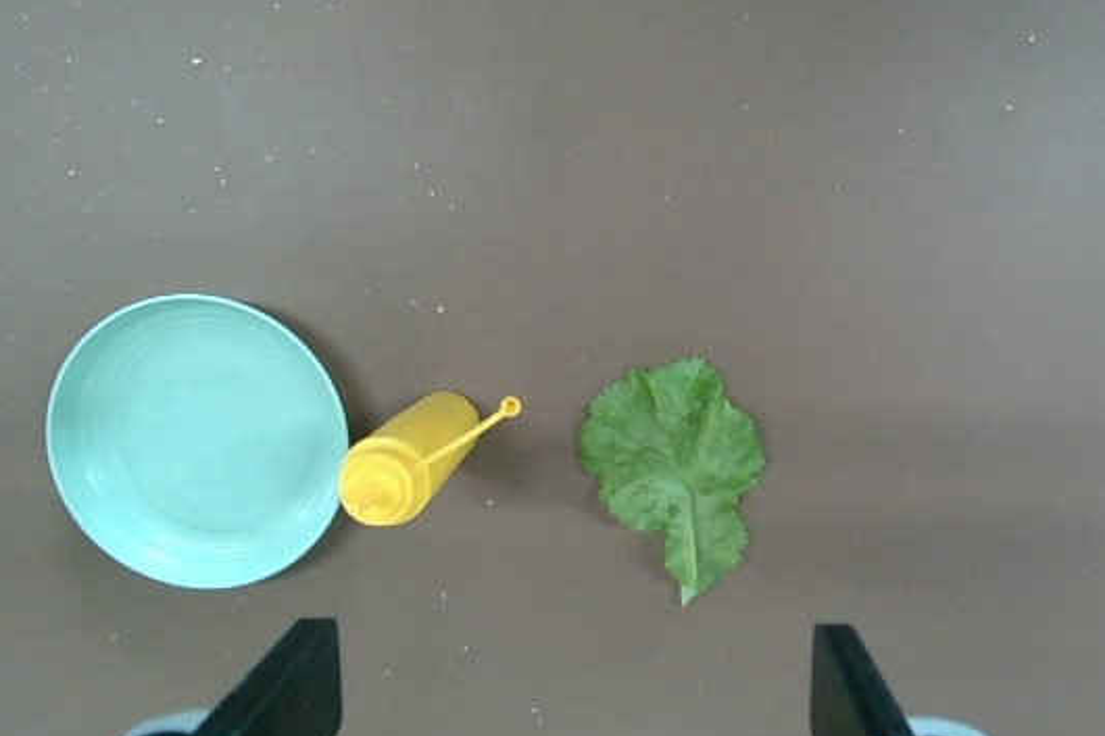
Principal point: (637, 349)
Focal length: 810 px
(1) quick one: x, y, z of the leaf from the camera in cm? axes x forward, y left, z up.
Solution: [54.6, -2.2, -6.8]
